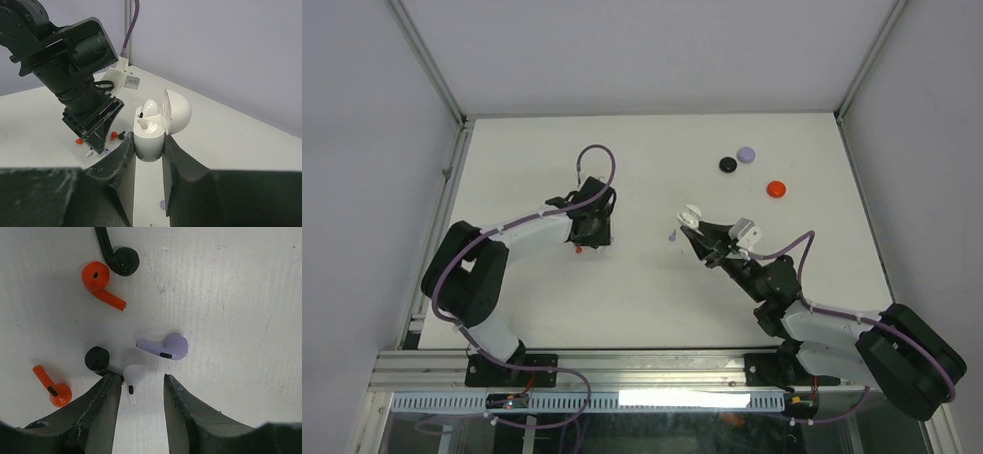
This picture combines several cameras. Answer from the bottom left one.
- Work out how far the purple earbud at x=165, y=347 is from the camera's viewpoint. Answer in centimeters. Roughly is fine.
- It's roughly 16 cm from the lens.
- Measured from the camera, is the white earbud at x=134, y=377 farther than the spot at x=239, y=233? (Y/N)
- Y.
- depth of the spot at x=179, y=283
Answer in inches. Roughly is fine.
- Around 6 in.
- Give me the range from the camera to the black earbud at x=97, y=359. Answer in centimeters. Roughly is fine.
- About 15 cm from the camera.
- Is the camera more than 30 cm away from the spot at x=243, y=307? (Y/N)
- N.
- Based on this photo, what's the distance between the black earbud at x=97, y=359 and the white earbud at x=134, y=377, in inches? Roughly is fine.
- ~1 in
